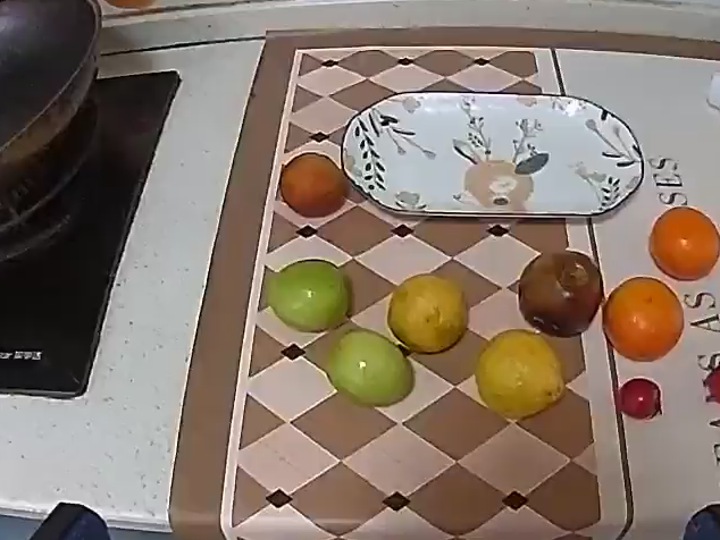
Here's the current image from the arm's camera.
Is it false or true that the dark red apple lies on the side of the reddish-brown round fruit at pixel (316, 184) opposite the right?
(a) false (b) true
a
From this camera angle, which side of the reddish-brown round fruit at pixel (316, 184) should you avoid searching to find the dark red apple: right or left?
(a) left (b) right
a
If the picture were flipped upside down, would the reddish-brown round fruit at pixel (316, 184) be below the dark red apple?
(a) yes (b) no
a
